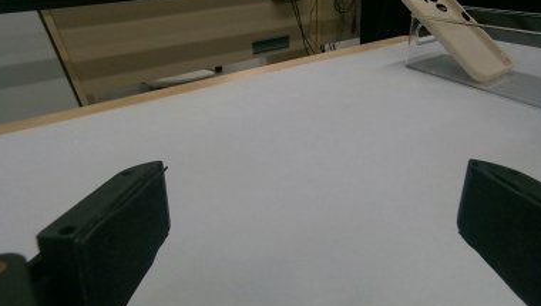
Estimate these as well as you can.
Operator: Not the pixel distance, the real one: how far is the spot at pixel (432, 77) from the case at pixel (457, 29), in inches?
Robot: 2.9 in
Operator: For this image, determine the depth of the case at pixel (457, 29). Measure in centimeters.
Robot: That's 40.6 cm.
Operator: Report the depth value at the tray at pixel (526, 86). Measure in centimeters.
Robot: 35.9 cm from the camera.
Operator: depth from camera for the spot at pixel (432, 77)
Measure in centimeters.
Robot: Roughly 40.9 cm.
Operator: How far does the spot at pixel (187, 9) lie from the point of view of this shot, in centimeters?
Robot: Its depth is about 132.5 cm.
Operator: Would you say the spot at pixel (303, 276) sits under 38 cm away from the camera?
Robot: yes
